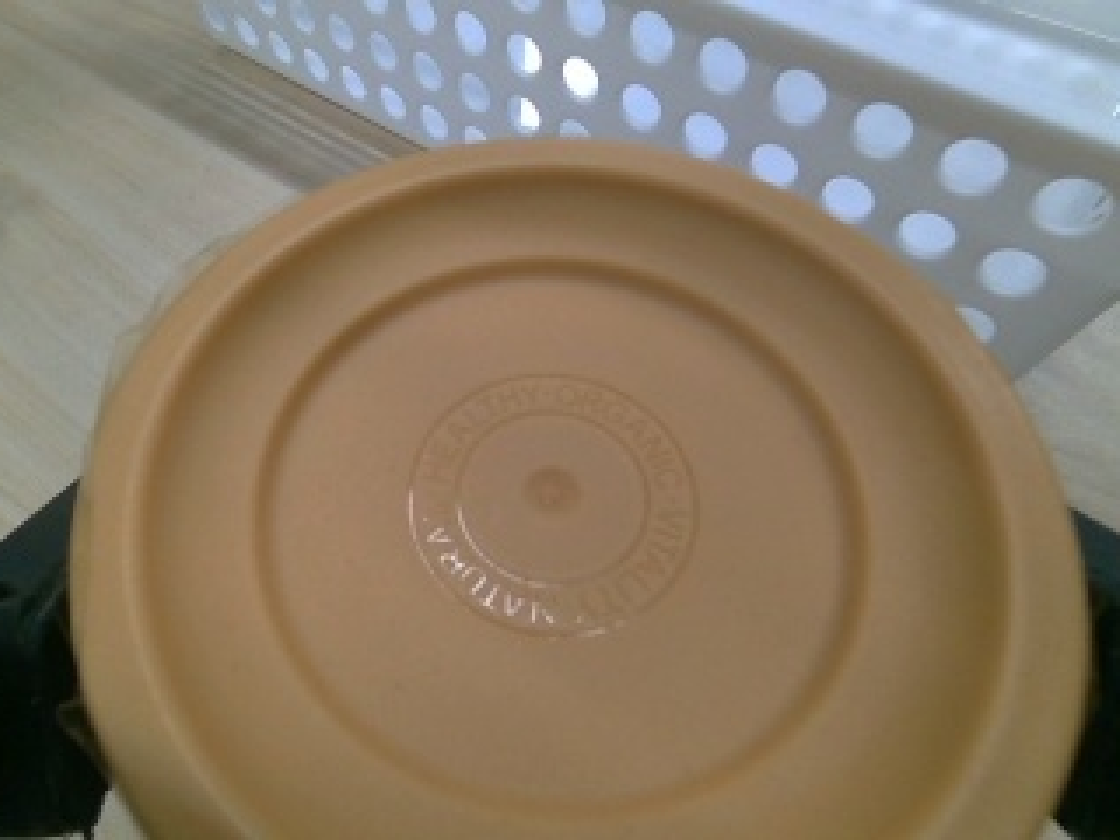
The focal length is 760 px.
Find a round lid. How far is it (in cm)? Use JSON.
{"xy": [575, 551], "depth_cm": 6.9}
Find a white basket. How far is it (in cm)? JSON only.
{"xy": [981, 124], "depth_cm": 10.8}
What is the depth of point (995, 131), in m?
0.11
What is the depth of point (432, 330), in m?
0.08
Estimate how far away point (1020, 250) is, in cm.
11.9
